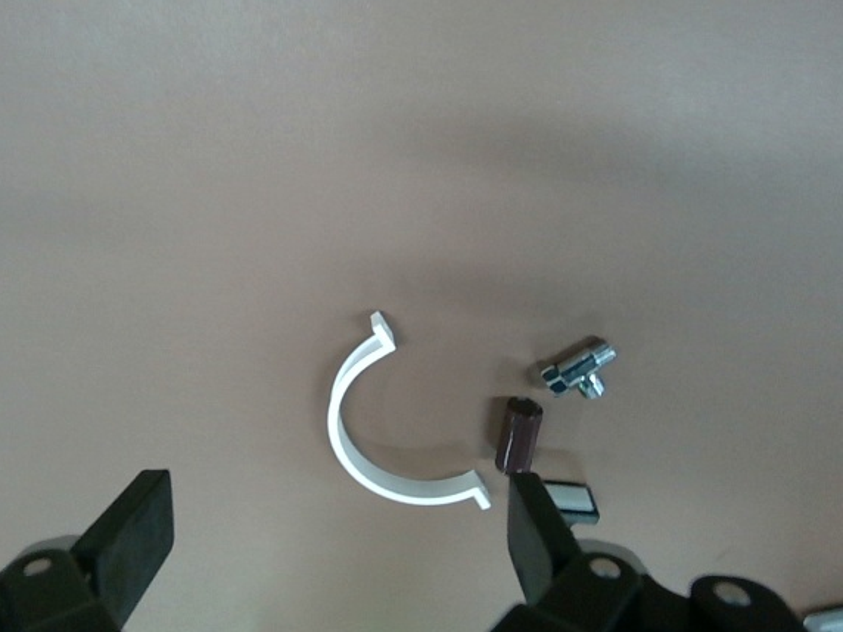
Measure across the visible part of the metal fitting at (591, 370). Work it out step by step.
True size ≈ 5.5 cm
Edges: (555, 393), (615, 356)
Size in pixels = √((615 − 555)² + (393 − 356)²) = 70 px
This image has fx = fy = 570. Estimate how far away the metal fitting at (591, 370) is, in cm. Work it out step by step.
Distance = focal length × true size ÷ size in pixels = 570 × 5.5 ÷ 70 = 44.8 cm
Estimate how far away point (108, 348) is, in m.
0.47
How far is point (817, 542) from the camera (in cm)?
52.9
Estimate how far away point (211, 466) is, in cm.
50.5
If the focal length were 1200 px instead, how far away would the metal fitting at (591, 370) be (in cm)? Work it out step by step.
Distance = focal length × true size ÷ size in pixels = 1200 × 5.5 ÷ 70 = 94.3 cm
